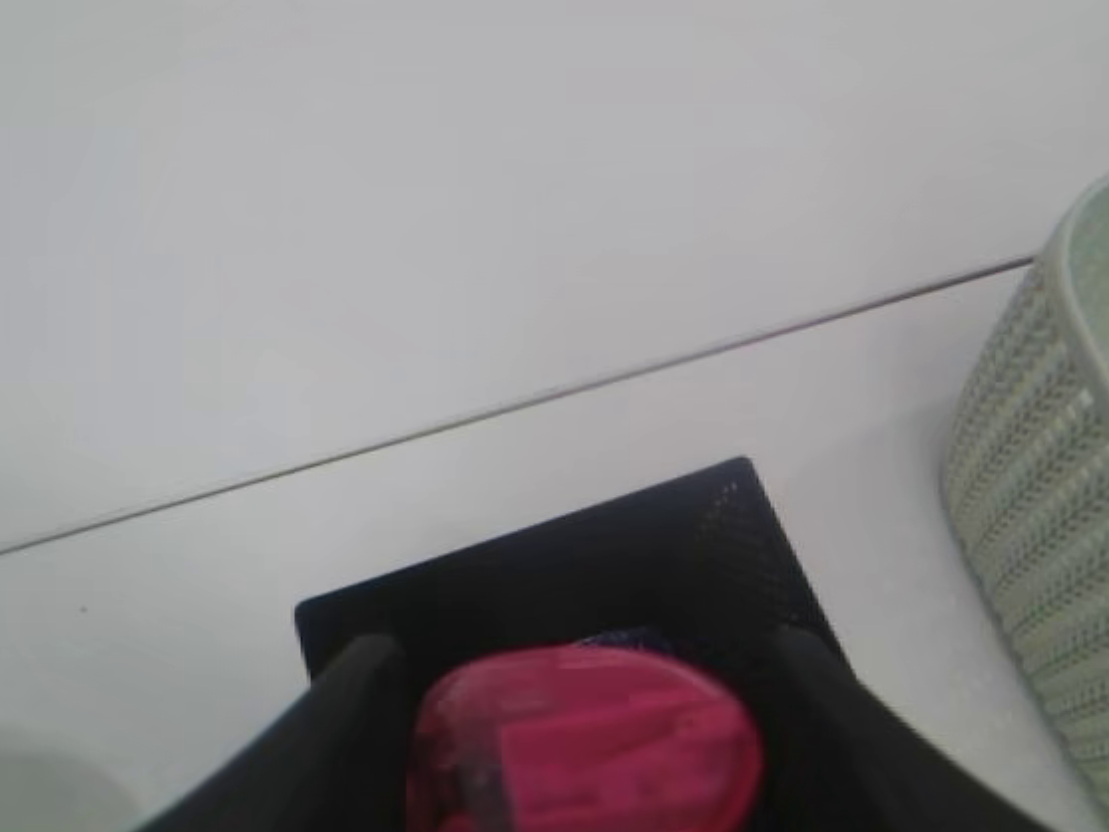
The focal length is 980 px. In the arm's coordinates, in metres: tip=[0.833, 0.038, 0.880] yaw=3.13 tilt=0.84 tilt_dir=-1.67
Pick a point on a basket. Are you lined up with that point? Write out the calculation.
Basket: at (1072, 476)
Going straight down, the gripper lands at: (586, 704)
Error right in the picture ≈ 0.103 m
Error up in the picture ≈ 0.058 m
Picture right, in the arm's axes = (cos(yaw), sin(yaw)) = (cos(3.13), sin(3.13)) = (-1.000, 0.012)
Picture up, in the arm's axes = (-sin(yaw), cos(yaw)) = (-0.012, -1.000)
Move = error right × picture right + error up × picture up = 0.103 × (-1.000, 0.012) + 0.058 × (-0.012, -1.000) = (-0.104, -0.057) m
New position = tip + move = (0.833, 0.038) + (-0.104, -0.057) = (0.729, -0.019) m
Distance to move = √((-0.104)² + (-0.057)²) = 0.119 m
Lined up (within 0.02 m)? 0.119 ≥ 0.02, so no
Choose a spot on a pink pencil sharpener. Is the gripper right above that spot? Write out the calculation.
Pink pencil sharpener: at (586, 777)
Going straight down, the gripper lands at: (586, 704)
Error right in the picture ≈ -0.002 m
Error up in the picture ≈ -0.011 m
Picture right, in the arm's axes = (cos(yaw), sin(yaw)) = (cos(3.13), sin(3.13)) = (-1.000, 0.012)
Picture up, in the arm's axes = (-sin(yaw), cos(yaw)) = (-0.012, -1.000)
Move = error right × picture right + error up × picture up = -0.002 × (-1.000, 0.012) + (-0.011) × (-0.012, -1.000) = (0.002, 0.011) m
New position = tip + move = (0.833, 0.038) + (0.002, 0.011) = (0.835, 0.049) m
Distance to move = √(0.002² + 0.011²) = 0.011 m
Lined up (within 0.02 m)? 0.011 < 0.02, so yes
